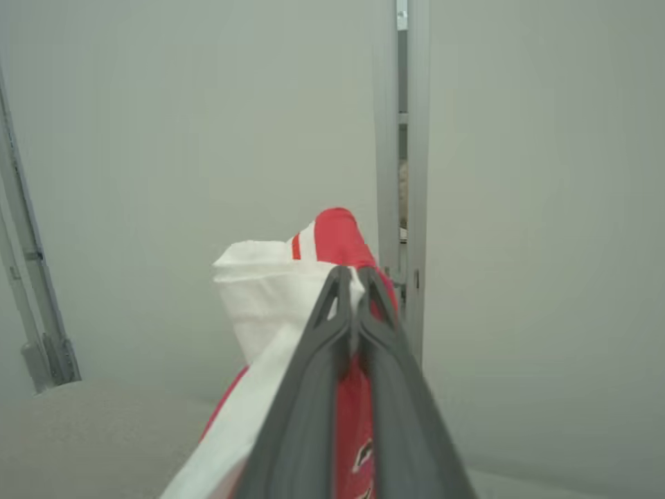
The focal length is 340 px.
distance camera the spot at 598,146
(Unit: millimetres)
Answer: Depth: 413 millimetres.
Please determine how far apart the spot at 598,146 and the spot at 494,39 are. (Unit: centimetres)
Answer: The distance is about 18.7 centimetres.
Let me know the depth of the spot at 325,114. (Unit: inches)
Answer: About 20.3 inches from the camera.
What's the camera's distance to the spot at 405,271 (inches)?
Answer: Looks like 21.0 inches.
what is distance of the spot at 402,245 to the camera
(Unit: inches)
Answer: Around 20.8 inches.
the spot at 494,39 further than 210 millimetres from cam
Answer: yes
